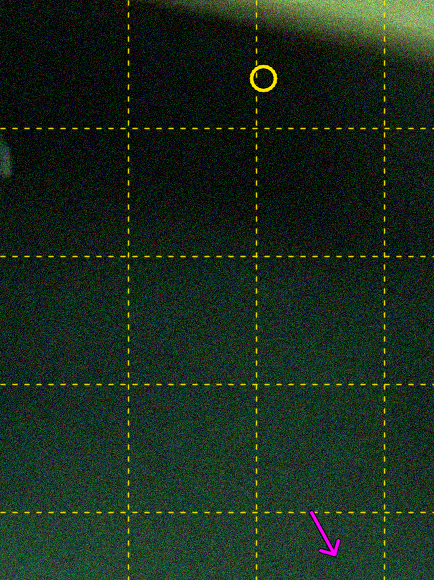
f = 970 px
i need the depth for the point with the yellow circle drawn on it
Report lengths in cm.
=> 40.0
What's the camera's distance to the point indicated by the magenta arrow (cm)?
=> 38.5
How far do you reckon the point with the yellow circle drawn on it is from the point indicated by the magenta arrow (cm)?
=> 19.4
